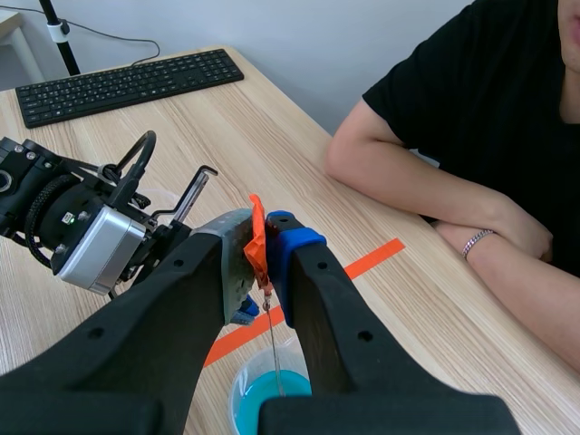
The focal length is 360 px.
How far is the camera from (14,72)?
94.9cm

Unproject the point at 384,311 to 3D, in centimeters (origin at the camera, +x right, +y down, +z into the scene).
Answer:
(11.1, 12.0, 44.4)

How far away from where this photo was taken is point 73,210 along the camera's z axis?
234mm

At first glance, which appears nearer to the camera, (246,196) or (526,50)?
(526,50)

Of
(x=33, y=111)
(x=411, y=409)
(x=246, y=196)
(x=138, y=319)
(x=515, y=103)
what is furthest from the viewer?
(x=33, y=111)

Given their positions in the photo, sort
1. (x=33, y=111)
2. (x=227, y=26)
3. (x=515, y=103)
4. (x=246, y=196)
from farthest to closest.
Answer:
(x=227, y=26), (x=33, y=111), (x=246, y=196), (x=515, y=103)

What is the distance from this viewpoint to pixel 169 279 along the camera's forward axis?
0.263 ft

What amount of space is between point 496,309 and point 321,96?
65.5 centimetres

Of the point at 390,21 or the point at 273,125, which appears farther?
the point at 390,21

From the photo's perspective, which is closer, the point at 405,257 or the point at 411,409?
the point at 411,409

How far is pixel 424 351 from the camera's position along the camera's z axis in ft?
1.362

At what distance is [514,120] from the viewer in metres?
0.457

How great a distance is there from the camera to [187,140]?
623 millimetres

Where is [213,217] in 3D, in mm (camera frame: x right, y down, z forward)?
(-120, 3, 519)

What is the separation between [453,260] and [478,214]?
7.3 cm

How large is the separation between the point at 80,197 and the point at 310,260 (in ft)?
0.702

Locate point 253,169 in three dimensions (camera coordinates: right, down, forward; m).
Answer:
(-0.071, -0.078, 0.591)

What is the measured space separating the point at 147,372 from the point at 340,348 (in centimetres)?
3.9

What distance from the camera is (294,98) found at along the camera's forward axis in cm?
92.7

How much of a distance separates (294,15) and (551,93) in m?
0.554

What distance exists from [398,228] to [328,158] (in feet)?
0.508

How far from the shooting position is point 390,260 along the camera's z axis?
19.48 inches

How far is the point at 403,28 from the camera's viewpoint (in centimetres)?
75.9
